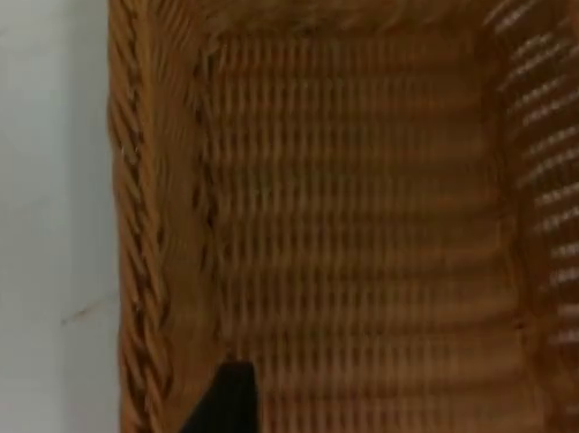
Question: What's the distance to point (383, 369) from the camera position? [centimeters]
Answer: 29.3 centimeters

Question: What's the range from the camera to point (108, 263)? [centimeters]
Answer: 28.6 centimeters

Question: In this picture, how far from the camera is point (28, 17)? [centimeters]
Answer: 31.3 centimeters

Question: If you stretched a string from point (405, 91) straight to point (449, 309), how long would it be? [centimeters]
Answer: 10.3 centimeters

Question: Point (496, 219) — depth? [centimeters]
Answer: 31.9 centimeters

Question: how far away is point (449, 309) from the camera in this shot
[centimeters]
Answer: 30.4 centimeters

